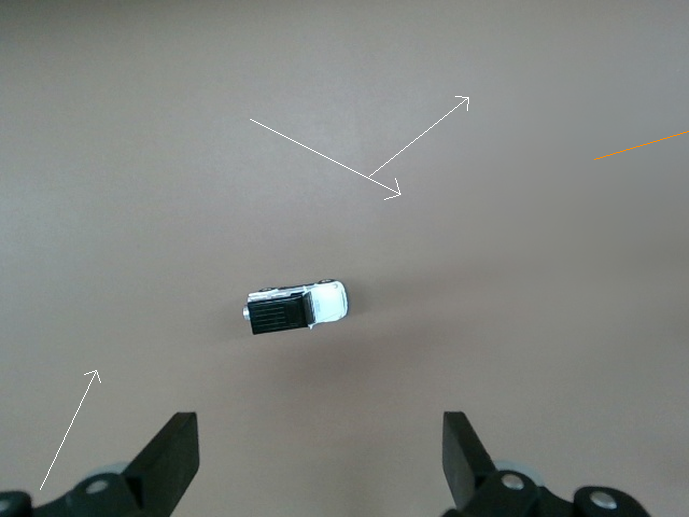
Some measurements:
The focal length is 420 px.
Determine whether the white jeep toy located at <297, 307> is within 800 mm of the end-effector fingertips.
Yes
